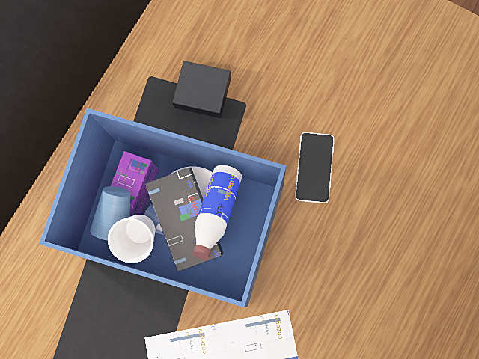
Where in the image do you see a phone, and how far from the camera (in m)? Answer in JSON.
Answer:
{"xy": [314, 167], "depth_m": 1.439}

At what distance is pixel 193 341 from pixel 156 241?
0.710ft

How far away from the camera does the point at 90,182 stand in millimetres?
1391

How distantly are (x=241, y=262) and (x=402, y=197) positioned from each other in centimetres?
36.0

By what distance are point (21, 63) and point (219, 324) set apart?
0.76 m

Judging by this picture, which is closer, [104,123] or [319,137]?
[104,123]

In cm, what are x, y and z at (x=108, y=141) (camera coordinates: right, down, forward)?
(-27.2, -7.8, 142.5)

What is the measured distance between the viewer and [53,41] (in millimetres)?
1691

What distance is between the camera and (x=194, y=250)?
1197 millimetres

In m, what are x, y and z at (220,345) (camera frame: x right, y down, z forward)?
(-0.039, 0.335, 1.391)

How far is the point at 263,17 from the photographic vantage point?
4.958 feet

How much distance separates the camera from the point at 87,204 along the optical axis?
1.41m

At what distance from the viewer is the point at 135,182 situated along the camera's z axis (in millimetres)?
1351

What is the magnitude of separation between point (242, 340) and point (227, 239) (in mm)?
206

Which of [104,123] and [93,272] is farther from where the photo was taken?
[93,272]

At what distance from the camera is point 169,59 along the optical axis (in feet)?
4.93

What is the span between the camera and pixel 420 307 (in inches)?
54.68

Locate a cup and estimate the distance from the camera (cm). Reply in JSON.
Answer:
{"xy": [132, 238], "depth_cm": 127.9}

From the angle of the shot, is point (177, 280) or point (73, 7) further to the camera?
point (73, 7)
